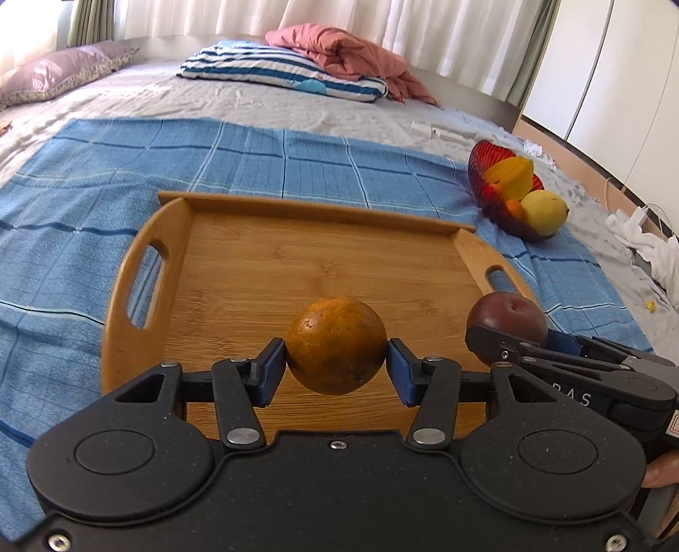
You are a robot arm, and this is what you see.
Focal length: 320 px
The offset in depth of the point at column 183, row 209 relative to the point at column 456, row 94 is -1214 millimetres.
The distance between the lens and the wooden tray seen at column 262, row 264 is 269 millimetres.
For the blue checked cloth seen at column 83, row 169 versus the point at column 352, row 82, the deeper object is the point at column 352, row 82.
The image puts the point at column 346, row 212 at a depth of 339 millimetres.
